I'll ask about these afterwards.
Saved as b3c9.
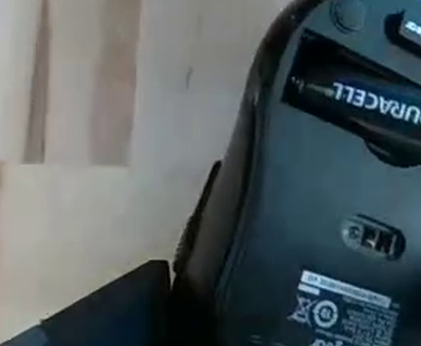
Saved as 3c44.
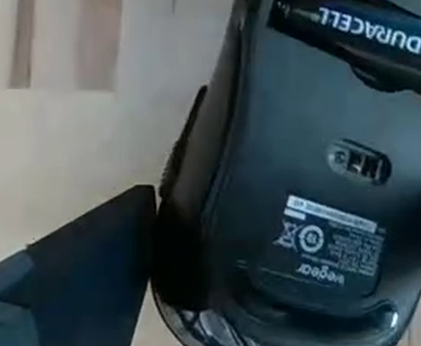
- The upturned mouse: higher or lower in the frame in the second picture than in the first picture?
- Higher.
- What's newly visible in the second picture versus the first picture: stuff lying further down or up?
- Down.
